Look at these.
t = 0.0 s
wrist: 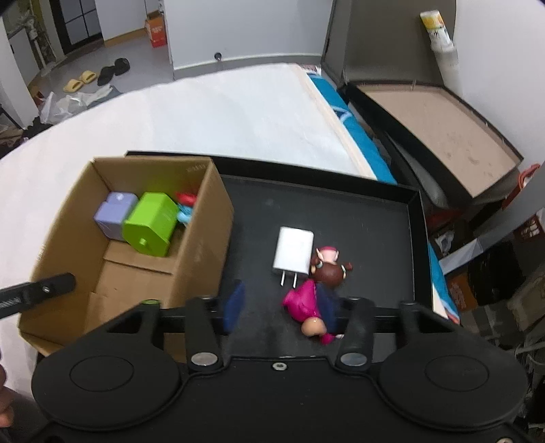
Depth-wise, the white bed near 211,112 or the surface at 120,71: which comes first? white bed near 211,112
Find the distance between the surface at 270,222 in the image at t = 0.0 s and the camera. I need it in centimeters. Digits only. 29
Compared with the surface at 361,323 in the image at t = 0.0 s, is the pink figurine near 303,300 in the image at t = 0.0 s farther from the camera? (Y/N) Y
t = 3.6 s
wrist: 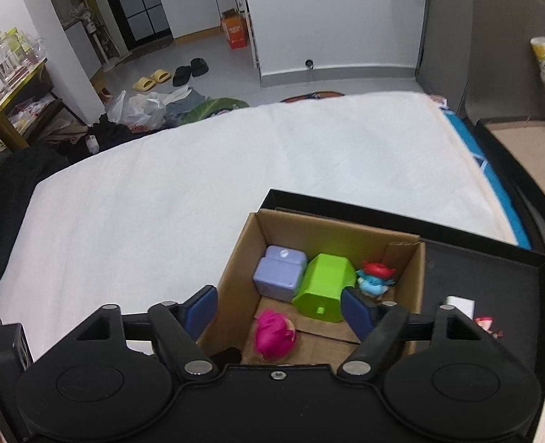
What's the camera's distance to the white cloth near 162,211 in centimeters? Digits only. 38
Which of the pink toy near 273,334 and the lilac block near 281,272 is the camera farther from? lilac block
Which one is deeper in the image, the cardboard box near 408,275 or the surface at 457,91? surface at 457,91
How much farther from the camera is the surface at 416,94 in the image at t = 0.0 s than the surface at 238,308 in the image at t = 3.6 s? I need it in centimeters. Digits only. 30
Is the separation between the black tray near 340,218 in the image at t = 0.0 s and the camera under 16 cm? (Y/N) N
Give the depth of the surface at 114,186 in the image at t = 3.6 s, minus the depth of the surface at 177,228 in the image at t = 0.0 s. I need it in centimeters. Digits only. 17
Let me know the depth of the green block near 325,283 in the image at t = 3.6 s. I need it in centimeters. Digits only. 23
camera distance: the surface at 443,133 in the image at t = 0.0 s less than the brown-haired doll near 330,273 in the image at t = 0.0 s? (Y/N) N
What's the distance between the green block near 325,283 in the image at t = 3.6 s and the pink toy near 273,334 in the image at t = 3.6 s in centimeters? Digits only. 6
